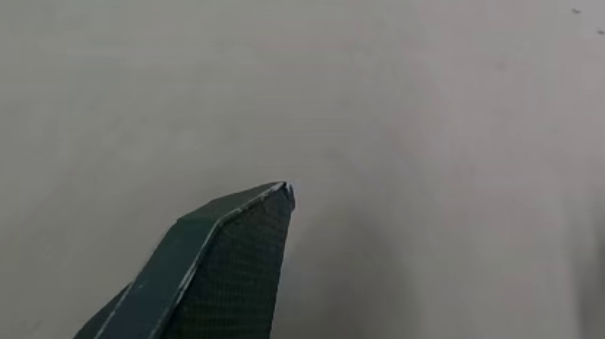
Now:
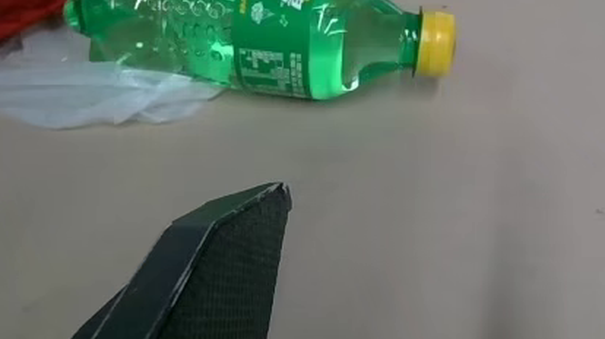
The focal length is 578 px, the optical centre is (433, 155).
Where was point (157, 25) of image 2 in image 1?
out of view
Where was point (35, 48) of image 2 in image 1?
out of view
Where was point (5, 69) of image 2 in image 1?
out of view
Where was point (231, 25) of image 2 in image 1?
out of view
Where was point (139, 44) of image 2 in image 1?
out of view
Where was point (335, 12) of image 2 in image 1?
out of view
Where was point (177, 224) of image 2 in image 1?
on the gripper
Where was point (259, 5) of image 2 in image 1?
out of view
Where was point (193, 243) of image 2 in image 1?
on the gripper
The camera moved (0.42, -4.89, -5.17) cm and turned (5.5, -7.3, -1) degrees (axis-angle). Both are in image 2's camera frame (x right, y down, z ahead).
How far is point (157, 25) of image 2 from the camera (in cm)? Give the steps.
In image 1: out of view, so can't triangulate
Depth by eye ≈ 23.0 cm
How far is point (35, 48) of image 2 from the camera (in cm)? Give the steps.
In image 1: out of view, so can't triangulate
Depth by eye ≈ 24.9 cm
